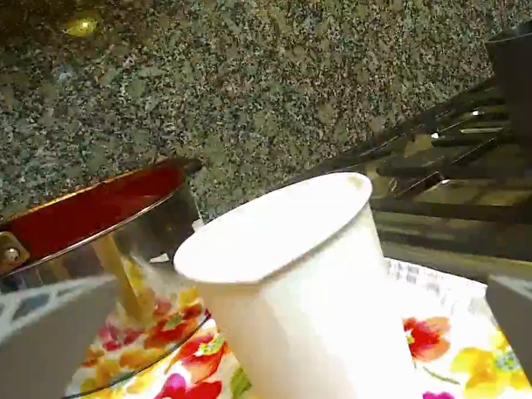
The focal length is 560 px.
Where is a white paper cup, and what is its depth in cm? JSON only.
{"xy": [312, 324], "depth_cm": 18.9}
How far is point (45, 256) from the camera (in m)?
0.352
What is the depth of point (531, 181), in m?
0.421
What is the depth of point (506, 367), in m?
0.248
